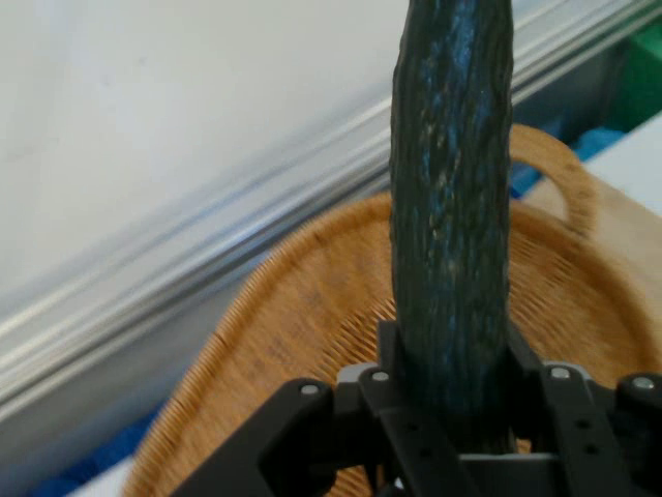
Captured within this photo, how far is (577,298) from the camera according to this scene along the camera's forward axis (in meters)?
0.414

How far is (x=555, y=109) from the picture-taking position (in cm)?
74.0

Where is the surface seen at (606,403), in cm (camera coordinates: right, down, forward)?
(6.0, 3.4, 13.7)

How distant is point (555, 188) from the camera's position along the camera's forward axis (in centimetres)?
49.4

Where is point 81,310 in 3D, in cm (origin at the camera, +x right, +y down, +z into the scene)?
(-21.5, 5.4, 54.1)

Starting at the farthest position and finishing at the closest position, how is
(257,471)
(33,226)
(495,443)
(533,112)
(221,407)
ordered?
(533,112) → (33,226) → (221,407) → (495,443) → (257,471)

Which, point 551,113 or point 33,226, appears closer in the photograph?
point 33,226

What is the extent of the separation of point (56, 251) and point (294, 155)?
0.230 metres

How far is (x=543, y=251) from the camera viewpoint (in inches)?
16.72

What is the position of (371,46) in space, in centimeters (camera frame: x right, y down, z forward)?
(3.9, -19.5, 60.7)

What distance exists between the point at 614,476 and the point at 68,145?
51.6cm

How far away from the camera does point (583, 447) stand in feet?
0.338

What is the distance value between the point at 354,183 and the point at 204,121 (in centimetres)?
14.7

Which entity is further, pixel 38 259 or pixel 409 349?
pixel 38 259

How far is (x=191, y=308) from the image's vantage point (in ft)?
1.930

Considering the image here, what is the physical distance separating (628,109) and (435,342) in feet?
2.433

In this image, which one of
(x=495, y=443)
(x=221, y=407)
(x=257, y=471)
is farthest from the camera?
(x=221, y=407)

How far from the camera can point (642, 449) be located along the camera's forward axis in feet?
0.436

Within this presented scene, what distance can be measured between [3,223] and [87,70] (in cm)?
15.3

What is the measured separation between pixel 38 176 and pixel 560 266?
1.367 ft

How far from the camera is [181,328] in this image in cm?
62.2

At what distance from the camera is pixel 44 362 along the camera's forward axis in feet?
1.726
